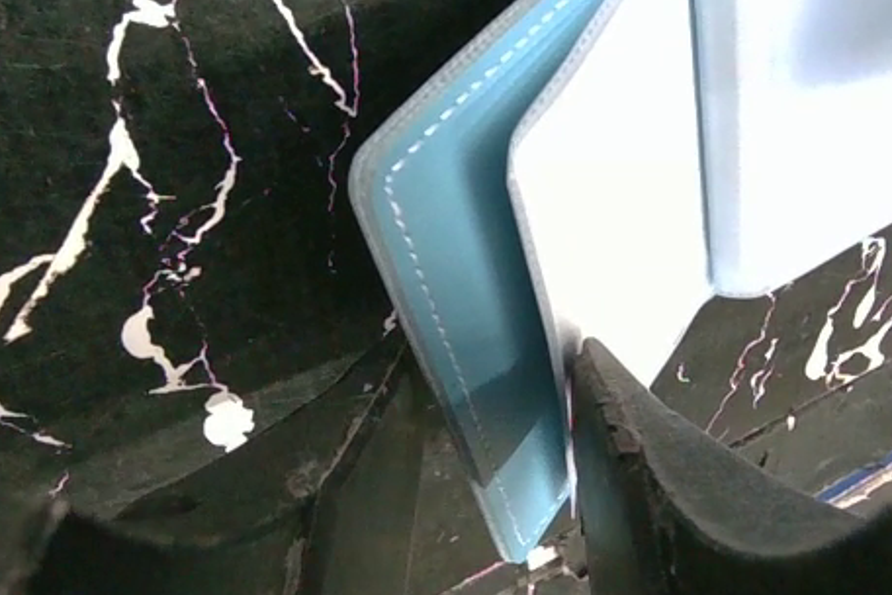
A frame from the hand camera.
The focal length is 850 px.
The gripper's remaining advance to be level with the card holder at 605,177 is 8 millimetres.
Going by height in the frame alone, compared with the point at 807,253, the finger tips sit lower.
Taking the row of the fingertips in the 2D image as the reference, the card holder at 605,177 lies above it.
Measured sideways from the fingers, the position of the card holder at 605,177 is 17 millimetres to the right.
